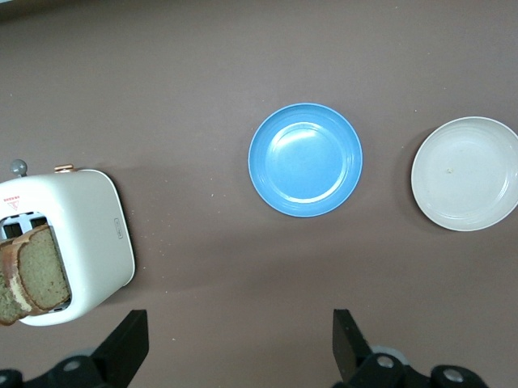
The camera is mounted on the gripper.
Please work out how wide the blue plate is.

Approximately 19.7 cm

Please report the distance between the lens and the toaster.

Approximately 46.2 cm

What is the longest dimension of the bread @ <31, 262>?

Approximately 10.6 cm

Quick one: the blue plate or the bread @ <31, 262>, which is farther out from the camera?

The blue plate

